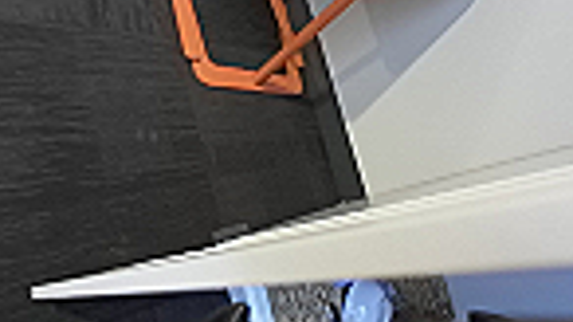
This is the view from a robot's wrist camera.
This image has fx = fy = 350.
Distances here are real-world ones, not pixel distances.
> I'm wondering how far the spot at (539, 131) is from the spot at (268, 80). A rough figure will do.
71 cm
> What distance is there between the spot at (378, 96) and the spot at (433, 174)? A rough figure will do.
28 cm
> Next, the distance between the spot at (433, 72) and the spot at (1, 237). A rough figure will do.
100 cm
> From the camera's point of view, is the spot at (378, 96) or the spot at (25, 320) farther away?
The spot at (378, 96)
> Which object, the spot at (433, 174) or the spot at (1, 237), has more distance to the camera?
The spot at (433, 174)
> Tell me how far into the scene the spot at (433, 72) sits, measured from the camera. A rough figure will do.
95 cm
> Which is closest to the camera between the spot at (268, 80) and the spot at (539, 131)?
The spot at (539, 131)
